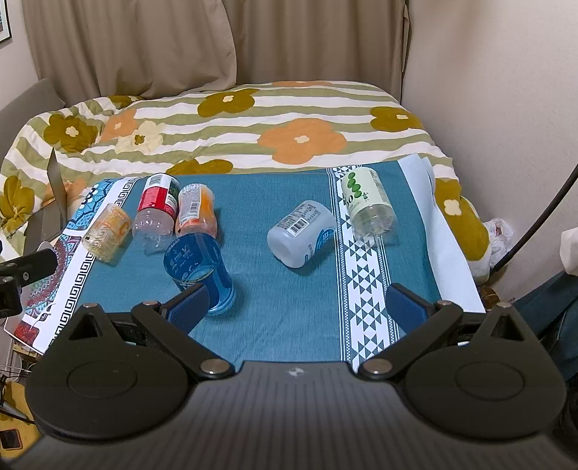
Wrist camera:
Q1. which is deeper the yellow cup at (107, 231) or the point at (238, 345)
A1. The yellow cup at (107, 231).

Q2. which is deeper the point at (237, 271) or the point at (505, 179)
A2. The point at (505, 179).

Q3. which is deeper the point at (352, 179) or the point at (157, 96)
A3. The point at (157, 96).

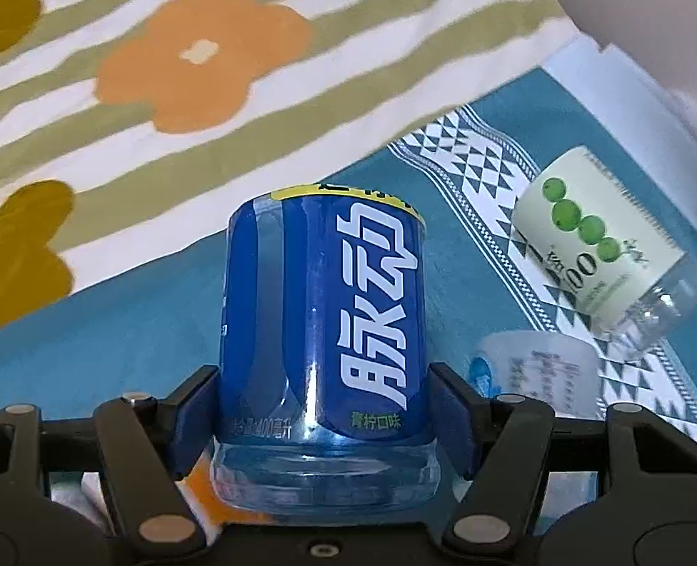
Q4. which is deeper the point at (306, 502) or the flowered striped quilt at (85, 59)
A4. The flowered striped quilt at (85, 59).

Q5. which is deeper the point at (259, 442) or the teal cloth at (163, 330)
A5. The teal cloth at (163, 330).

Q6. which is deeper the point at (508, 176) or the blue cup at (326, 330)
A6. The point at (508, 176).

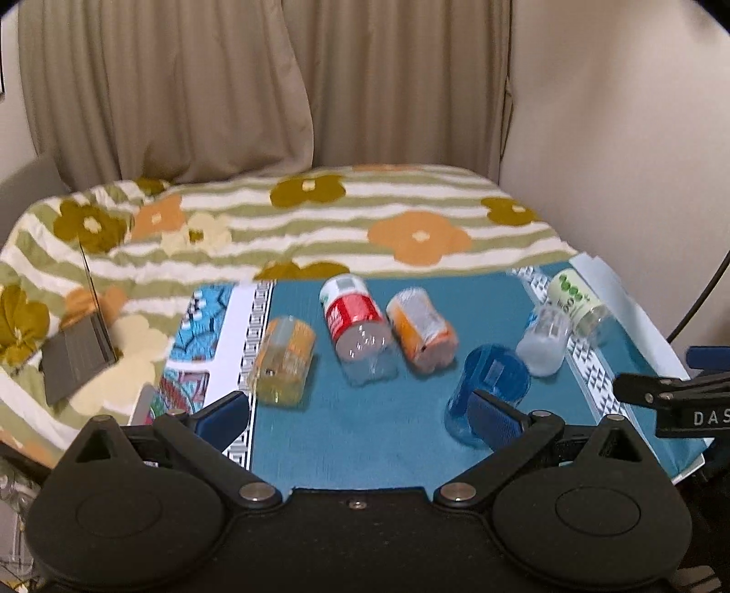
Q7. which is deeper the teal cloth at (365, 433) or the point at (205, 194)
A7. The point at (205, 194).

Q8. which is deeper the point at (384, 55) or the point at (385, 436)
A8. The point at (384, 55).

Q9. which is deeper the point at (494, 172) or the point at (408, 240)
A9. The point at (494, 172).

